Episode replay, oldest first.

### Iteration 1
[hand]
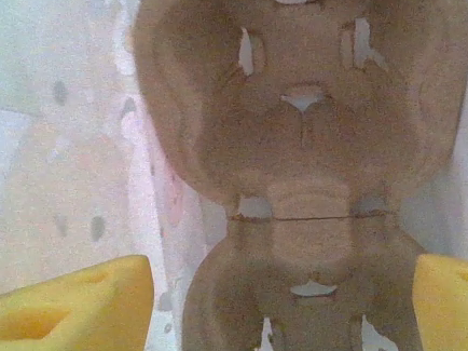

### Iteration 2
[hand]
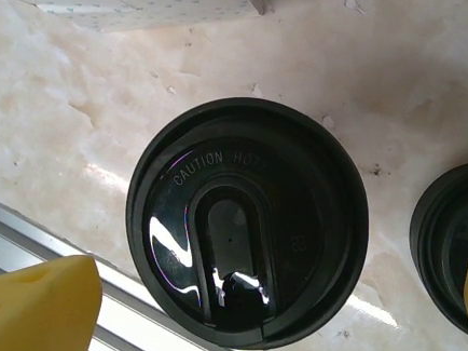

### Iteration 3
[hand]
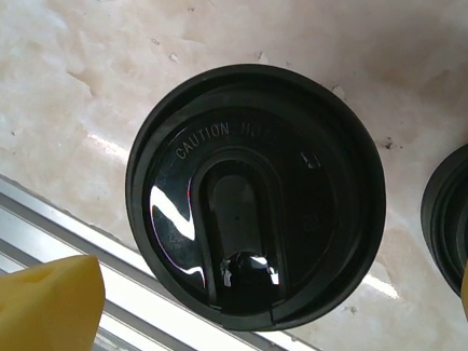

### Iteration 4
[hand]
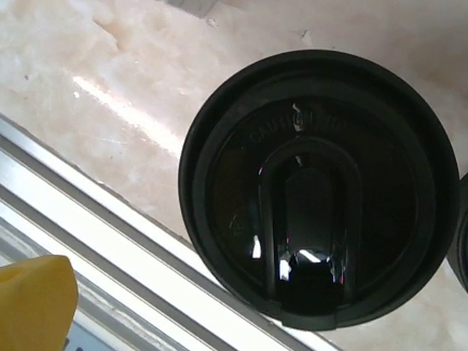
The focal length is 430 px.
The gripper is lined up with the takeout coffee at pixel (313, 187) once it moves 9 mm to the right and 3 mm up.
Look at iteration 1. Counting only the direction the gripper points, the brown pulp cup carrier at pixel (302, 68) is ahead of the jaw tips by 101 mm.
